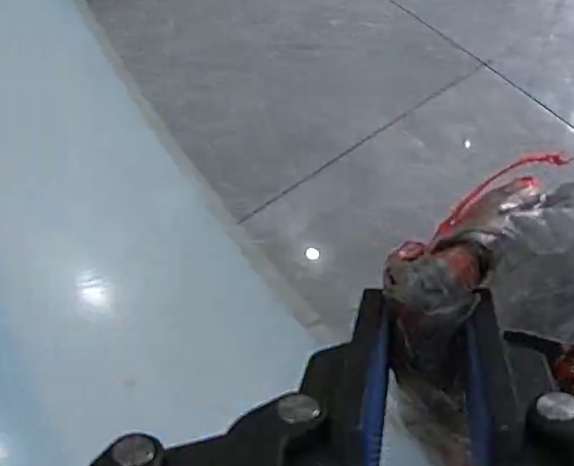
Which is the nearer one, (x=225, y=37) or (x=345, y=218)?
(x=345, y=218)

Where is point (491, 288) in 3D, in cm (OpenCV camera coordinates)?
(4.4, 1.3, 11.2)

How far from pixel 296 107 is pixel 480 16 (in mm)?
445

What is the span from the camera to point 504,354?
0.088 meters

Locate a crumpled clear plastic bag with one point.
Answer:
(573, 274)

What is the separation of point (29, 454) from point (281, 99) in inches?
30.70

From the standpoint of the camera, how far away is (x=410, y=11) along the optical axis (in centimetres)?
98.8

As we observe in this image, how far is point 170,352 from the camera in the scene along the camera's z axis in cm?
17.7

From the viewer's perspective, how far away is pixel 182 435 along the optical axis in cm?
16.2

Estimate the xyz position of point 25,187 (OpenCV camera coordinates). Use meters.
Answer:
(-0.118, -0.016, 0.220)

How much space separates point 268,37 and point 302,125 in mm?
240

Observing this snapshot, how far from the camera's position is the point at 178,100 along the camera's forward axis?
2.947 feet

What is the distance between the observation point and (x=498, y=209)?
4.78 inches

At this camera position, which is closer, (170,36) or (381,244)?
(381,244)

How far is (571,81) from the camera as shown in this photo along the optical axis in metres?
0.860

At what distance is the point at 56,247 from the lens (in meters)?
0.202

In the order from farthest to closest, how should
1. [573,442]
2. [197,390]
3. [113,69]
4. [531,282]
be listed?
[113,69], [197,390], [531,282], [573,442]

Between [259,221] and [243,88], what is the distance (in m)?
0.273
